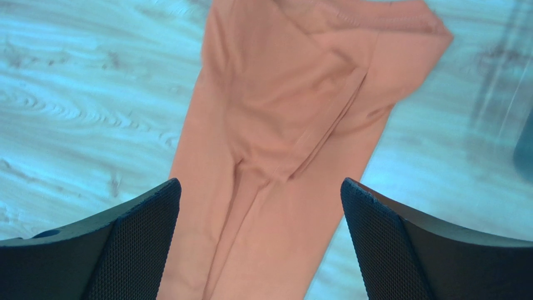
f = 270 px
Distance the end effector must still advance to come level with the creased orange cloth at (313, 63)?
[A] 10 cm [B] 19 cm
[B] 19 cm
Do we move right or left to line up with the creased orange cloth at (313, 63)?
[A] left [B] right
[B] right
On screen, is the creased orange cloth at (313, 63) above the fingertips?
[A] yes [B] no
[A] yes
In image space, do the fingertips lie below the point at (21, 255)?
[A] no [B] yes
[A] no
